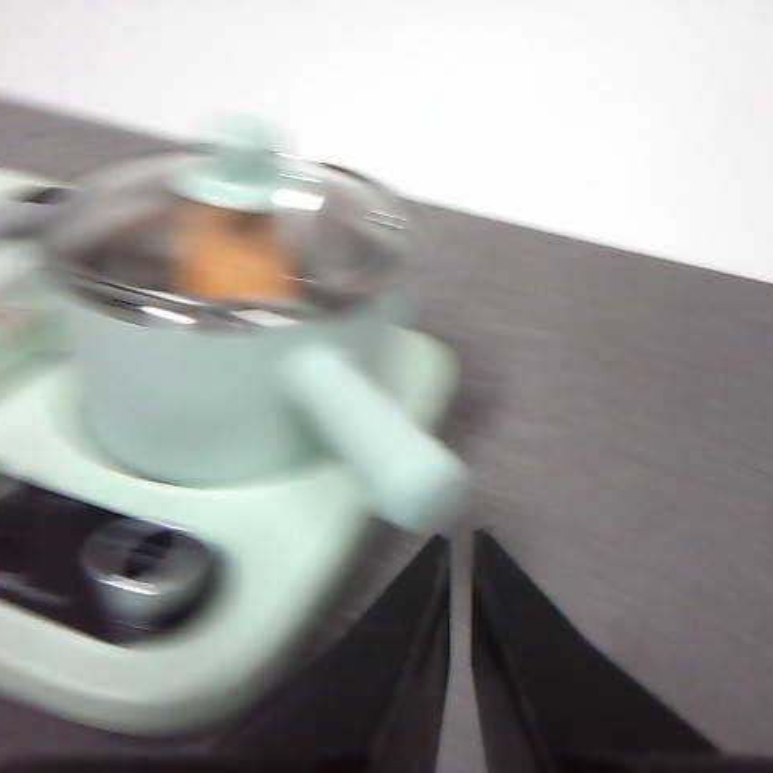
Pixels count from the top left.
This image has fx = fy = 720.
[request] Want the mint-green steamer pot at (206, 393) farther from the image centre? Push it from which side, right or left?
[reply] Right
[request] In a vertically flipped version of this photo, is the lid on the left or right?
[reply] Left
